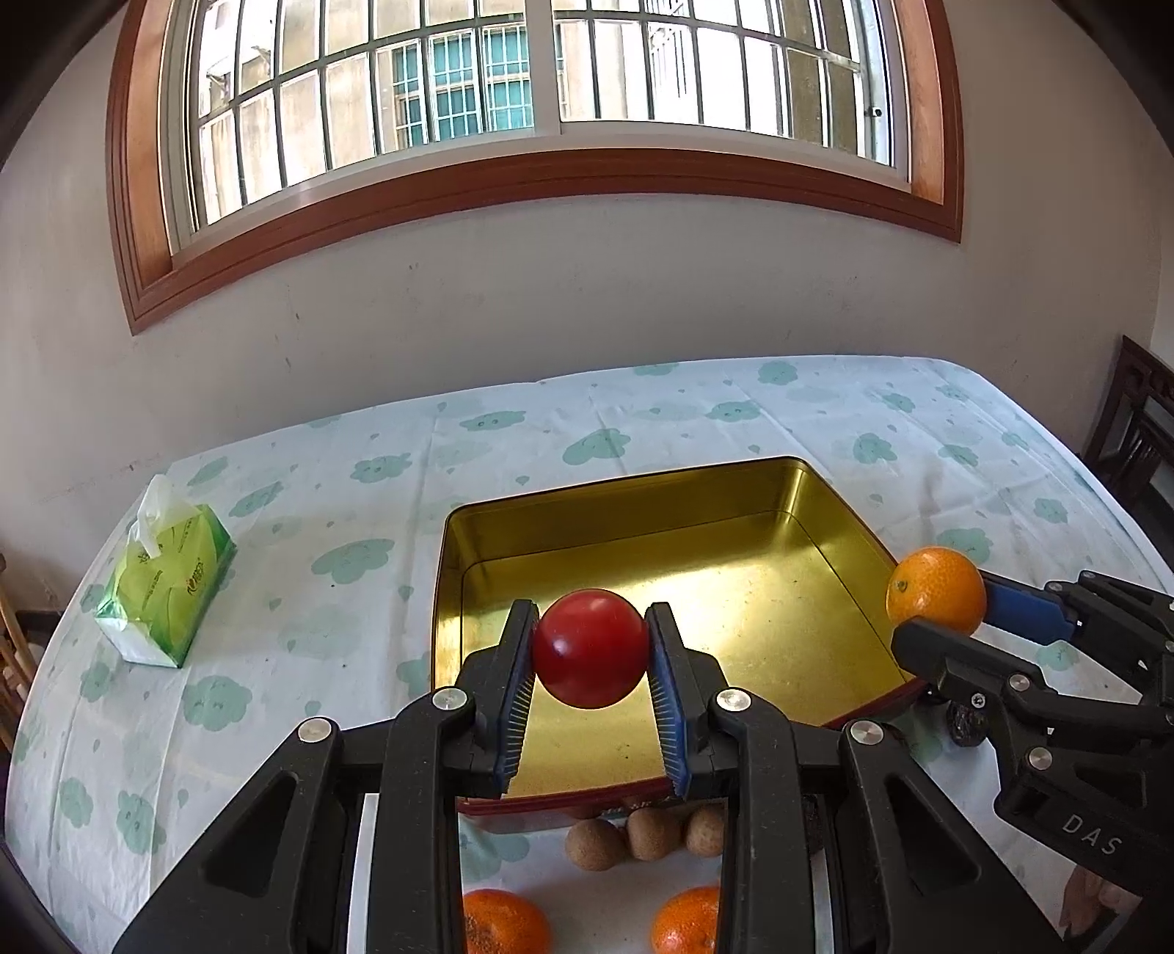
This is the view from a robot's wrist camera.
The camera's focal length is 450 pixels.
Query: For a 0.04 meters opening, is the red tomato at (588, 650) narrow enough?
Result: yes
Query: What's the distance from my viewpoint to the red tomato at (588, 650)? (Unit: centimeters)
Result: Along the camera's viewing axis, the red tomato at (588, 650) is 10.0 centimeters out.
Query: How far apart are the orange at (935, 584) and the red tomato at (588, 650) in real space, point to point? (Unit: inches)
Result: A straight line from the orange at (935, 584) to the red tomato at (588, 650) would be 4.4 inches long.
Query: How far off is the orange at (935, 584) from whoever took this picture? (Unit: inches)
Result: From where the picture was taken, the orange at (935, 584) is about 4.4 inches away.
